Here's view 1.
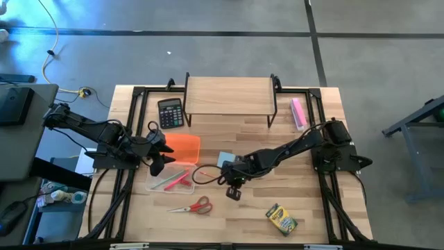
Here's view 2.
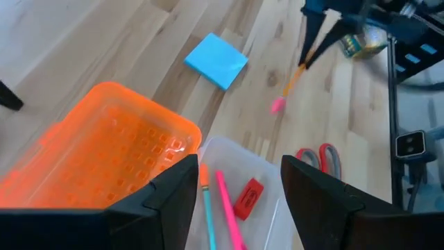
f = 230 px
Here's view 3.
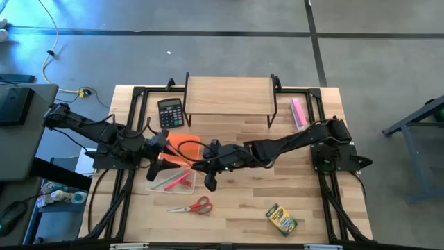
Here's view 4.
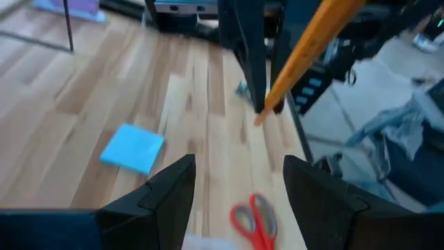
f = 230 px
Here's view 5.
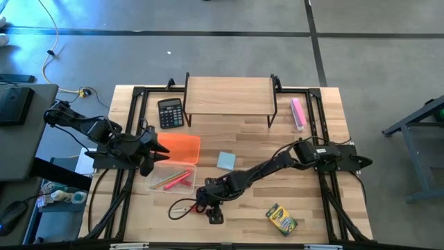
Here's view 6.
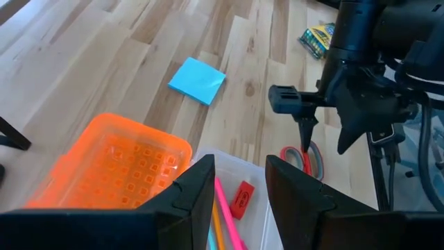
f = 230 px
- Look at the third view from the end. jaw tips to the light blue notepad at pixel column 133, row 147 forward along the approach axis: 238 mm
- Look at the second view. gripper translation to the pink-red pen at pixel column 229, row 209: left by 4 mm, down by 128 mm, forward by 122 mm
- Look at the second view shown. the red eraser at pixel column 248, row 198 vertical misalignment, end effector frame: down by 123 mm
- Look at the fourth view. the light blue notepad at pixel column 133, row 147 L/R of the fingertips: left
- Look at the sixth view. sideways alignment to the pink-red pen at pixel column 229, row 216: left by 3 mm
